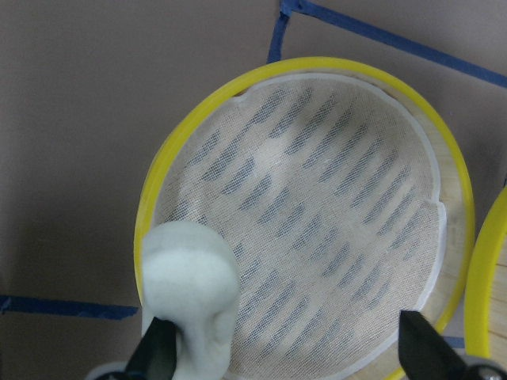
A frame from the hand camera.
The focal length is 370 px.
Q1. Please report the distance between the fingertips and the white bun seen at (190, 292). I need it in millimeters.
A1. About 43 mm straight-line.

